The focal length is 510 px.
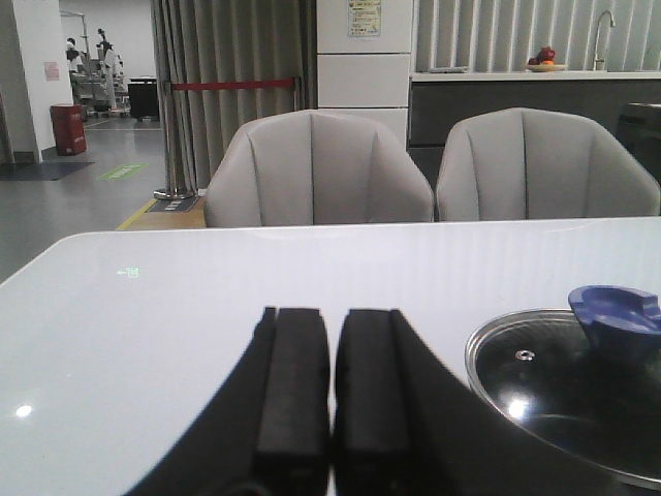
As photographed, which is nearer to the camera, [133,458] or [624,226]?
[133,458]

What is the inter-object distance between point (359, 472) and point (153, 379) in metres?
0.426

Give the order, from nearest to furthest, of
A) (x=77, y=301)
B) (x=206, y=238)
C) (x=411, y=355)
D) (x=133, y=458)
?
1. (x=411, y=355)
2. (x=133, y=458)
3. (x=77, y=301)
4. (x=206, y=238)

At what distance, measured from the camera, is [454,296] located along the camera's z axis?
0.618 m

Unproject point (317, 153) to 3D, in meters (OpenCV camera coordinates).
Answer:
(-0.032, -0.166, 1.171)

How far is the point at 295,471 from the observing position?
2.82 inches

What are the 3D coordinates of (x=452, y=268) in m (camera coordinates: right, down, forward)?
(0.169, 0.060, 0.703)

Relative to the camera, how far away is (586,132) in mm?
1171

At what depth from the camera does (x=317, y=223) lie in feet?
3.882

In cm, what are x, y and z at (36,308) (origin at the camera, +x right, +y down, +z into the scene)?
(-34.2, 9.7, 59.3)

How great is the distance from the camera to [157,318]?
1.862 feet

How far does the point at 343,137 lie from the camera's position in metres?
1.158

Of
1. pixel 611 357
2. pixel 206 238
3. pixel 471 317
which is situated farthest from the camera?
pixel 206 238

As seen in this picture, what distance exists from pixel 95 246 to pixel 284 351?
78.0cm

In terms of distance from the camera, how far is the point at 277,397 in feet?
0.272

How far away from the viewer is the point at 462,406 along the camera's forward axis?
79 millimetres

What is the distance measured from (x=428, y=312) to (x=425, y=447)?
0.518 meters

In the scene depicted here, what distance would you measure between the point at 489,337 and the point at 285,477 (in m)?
0.312

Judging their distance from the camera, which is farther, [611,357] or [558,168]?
[558,168]

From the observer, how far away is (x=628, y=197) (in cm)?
109.7

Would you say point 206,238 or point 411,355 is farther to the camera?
point 206,238

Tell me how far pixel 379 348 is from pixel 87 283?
647 mm

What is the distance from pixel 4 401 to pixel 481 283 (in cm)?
52.5
